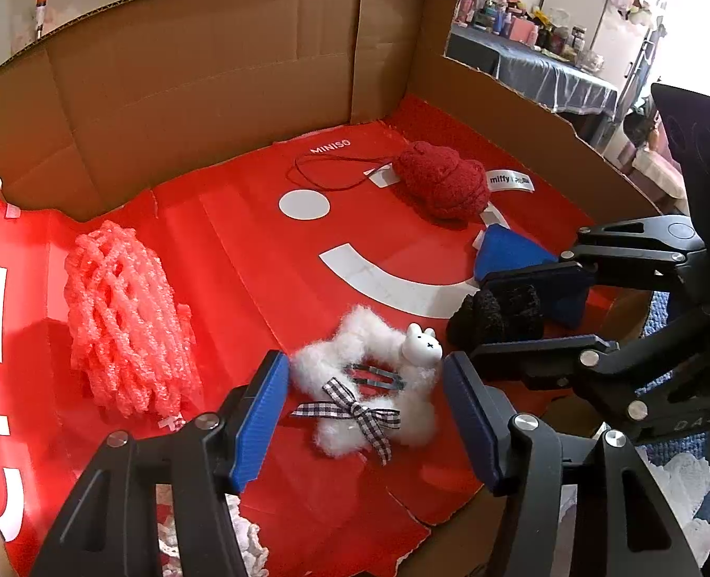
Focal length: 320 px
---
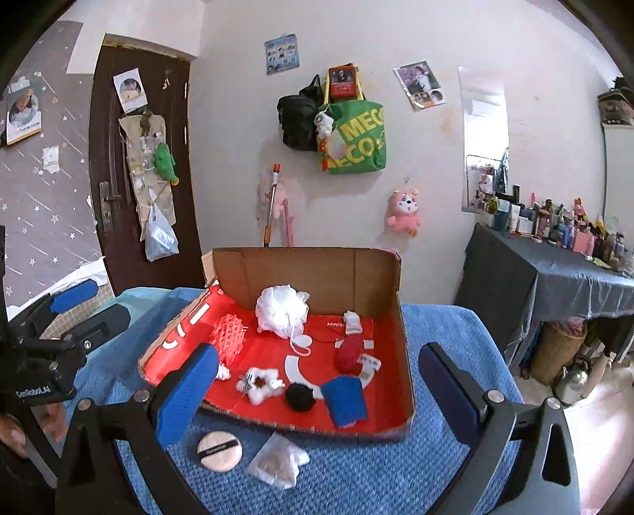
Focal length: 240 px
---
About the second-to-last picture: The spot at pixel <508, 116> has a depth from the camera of 19.6 cm.
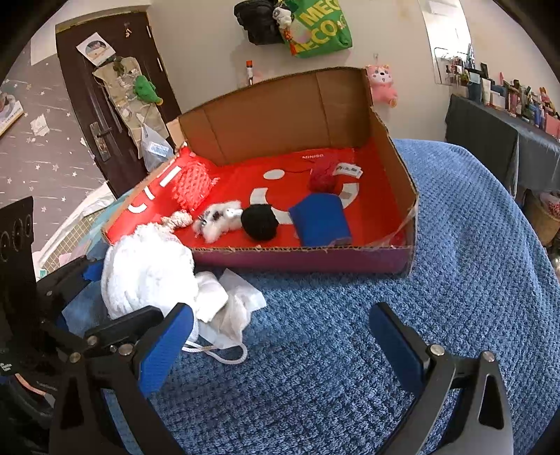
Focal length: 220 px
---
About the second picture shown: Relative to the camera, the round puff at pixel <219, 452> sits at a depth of 20.3 cm.
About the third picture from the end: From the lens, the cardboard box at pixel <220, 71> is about 16.0 cm away.
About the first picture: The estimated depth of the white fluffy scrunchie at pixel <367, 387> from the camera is 11.9 cm.
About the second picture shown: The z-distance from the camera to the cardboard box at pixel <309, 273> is 43.1 cm.
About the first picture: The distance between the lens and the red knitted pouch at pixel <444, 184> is 18.4 cm.
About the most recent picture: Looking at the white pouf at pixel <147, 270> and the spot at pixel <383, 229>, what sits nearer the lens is the white pouf at pixel <147, 270>.
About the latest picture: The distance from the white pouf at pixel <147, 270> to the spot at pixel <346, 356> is 13.1 cm.
